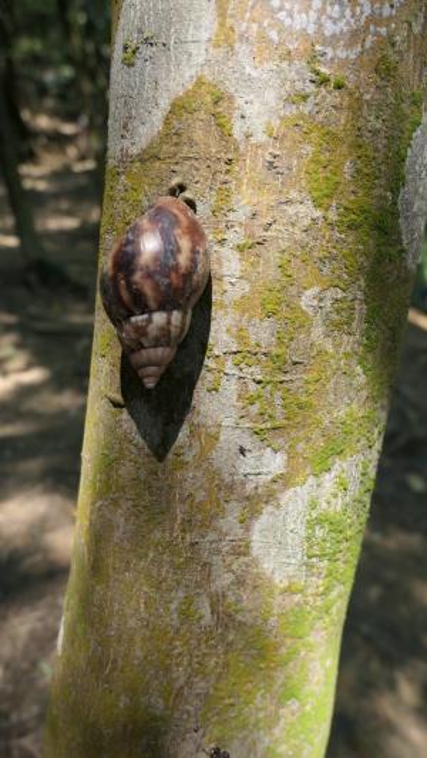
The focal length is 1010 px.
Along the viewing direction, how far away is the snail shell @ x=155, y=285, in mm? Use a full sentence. Relative to the camera, the snail shell @ x=155, y=285 sits at a depth of 366 mm.
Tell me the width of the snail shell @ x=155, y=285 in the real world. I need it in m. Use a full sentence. Width-wise, the snail shell @ x=155, y=285 comes in at 0.036 m.
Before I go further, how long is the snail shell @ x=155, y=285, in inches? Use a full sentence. In real life, the snail shell @ x=155, y=285 is about 2.7 in long.
